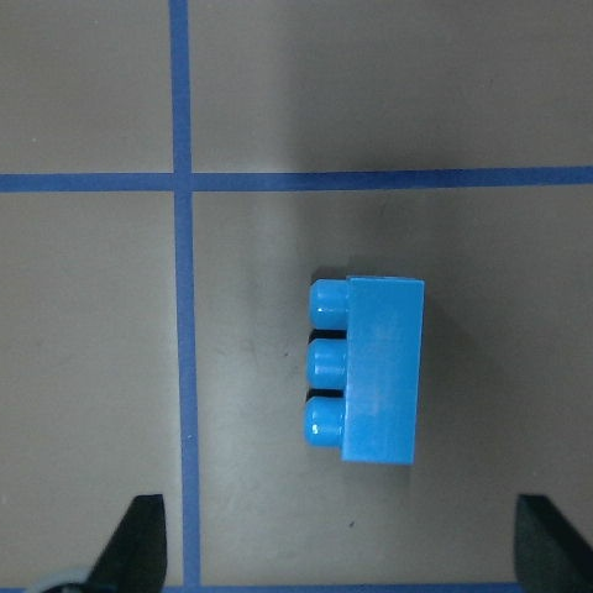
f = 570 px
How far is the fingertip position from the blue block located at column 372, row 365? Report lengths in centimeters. 13.6 centimeters
